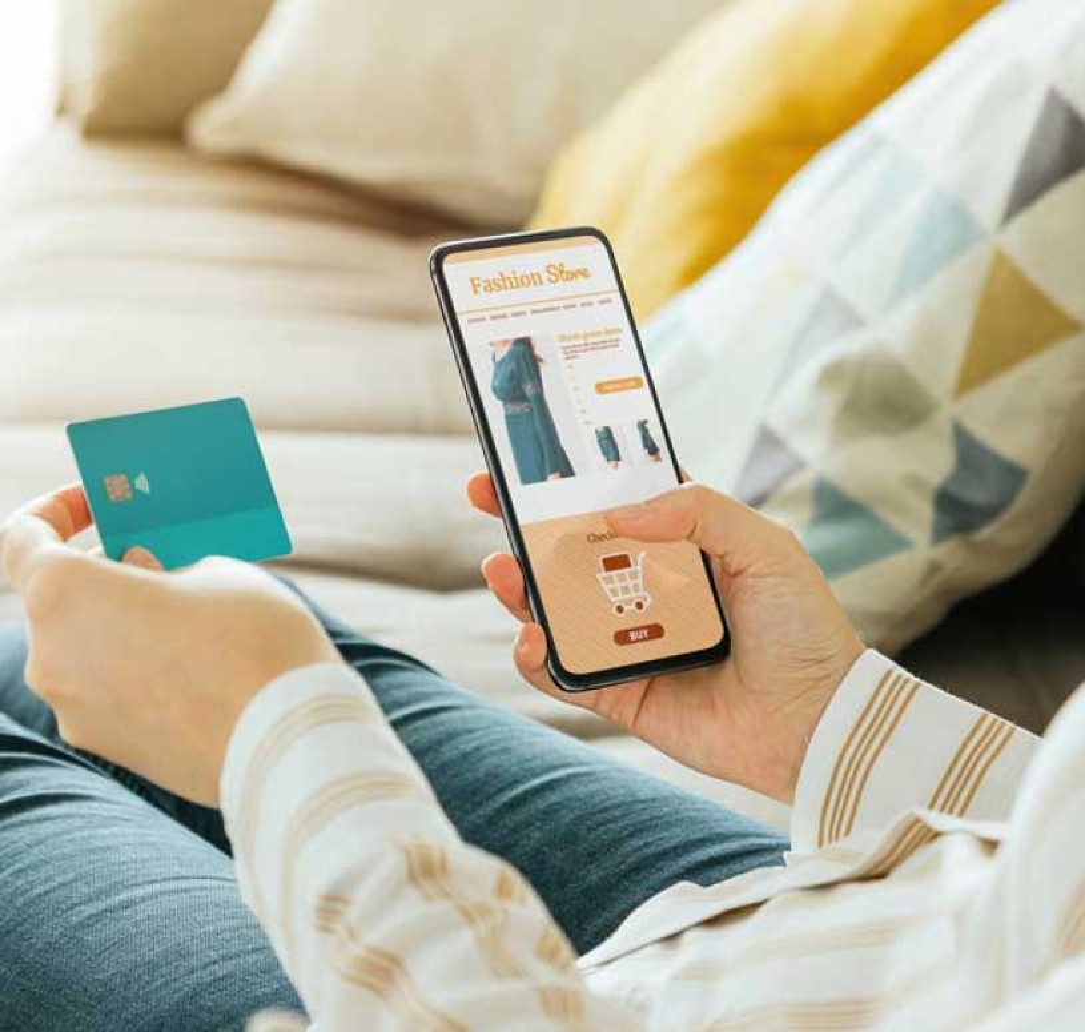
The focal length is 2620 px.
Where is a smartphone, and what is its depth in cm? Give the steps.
Position in the image: (574, 452)
Endpoints: (506, 236), (646, 675)
Apparent span = √((646 - 506)² + (675 - 236)²) = 461 px
True span ≈ 17.4 cm
Distance from the camera = focal length · true span / apparent span = 2620 · 17.4 / 461 = 98.9 cm
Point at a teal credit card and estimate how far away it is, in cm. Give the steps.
Position in the image: (180, 484)
Endpoints: (73, 452), (281, 516)
Apparent span = √((281 - 73)² + (516 - 452)²) = 218 px
True span ≈ 7.5 cm
Distance from the camera = focal length · true span / apparent span = 2620 · 7.5 / 218 = 90.1 cm
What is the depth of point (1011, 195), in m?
1.147
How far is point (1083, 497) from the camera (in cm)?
116.5
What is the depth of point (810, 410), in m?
1.184
